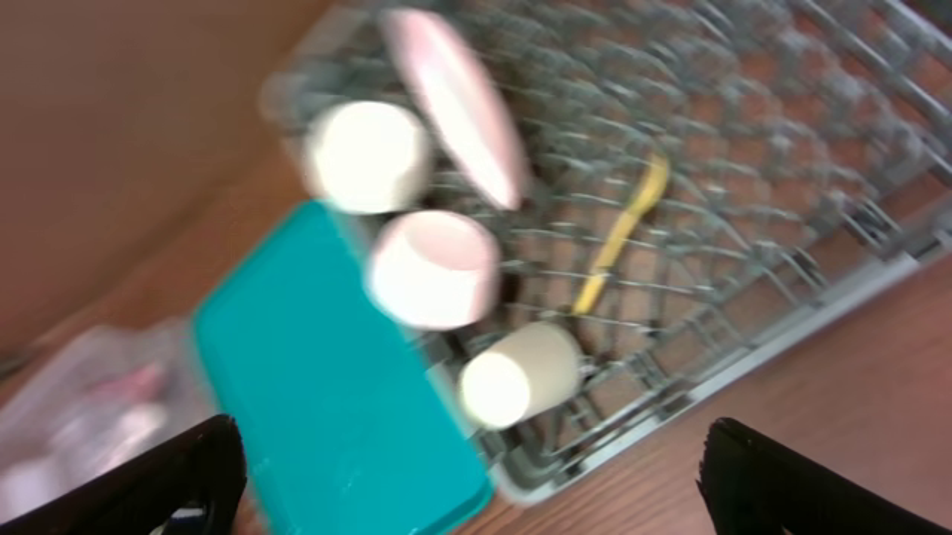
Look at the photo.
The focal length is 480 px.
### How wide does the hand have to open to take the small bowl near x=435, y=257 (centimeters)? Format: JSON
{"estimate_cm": 11.5}

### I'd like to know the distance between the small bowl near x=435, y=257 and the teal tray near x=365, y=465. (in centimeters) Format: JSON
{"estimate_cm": 29.2}

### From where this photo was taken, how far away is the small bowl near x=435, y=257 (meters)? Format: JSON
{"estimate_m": 0.411}

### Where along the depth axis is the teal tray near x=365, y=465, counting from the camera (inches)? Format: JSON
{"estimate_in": 21.8}

